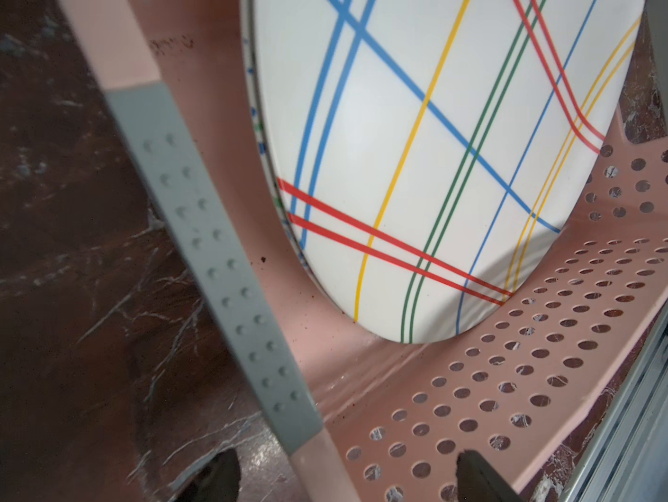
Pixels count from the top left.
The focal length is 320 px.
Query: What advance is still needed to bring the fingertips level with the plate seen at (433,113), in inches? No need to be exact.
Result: Roughly 3 inches ahead of the tips.
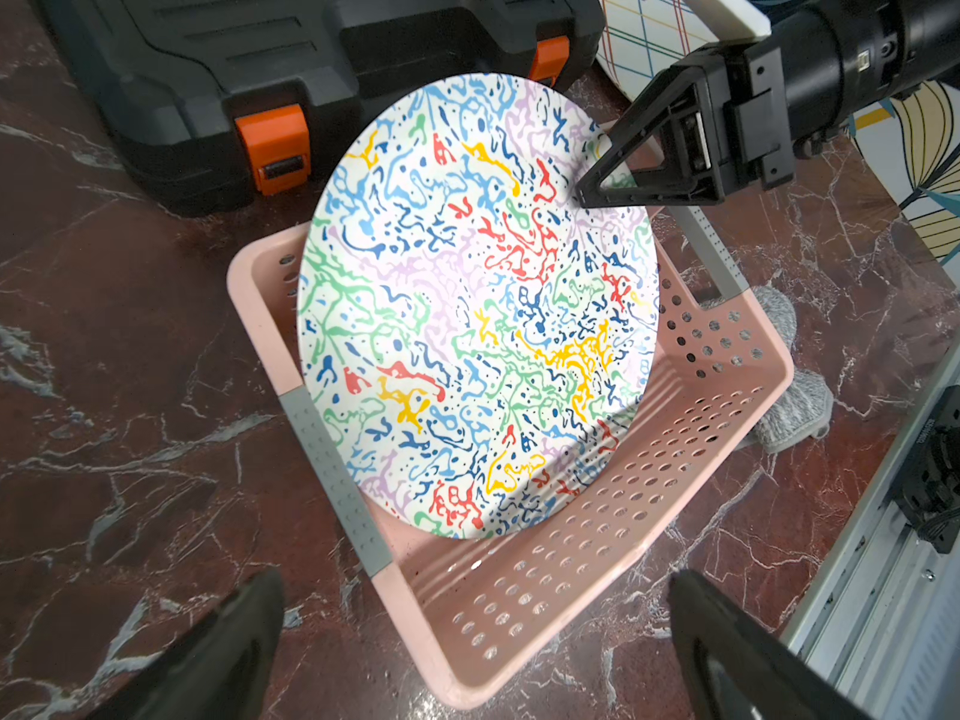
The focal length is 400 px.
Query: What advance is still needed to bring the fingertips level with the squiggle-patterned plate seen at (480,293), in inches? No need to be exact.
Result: Roughly 7 inches ahead of the tips.
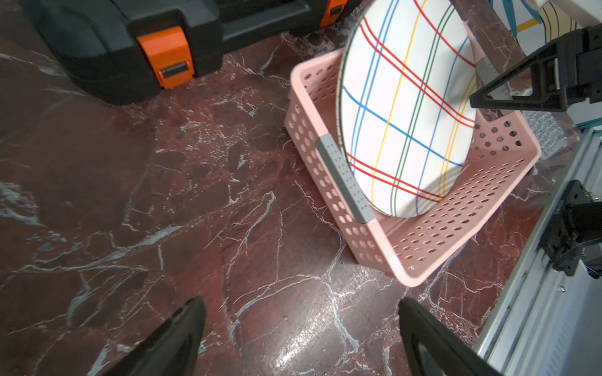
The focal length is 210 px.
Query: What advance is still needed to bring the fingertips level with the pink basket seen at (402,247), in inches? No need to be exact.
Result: Roughly 5 inches ahead of the tips.
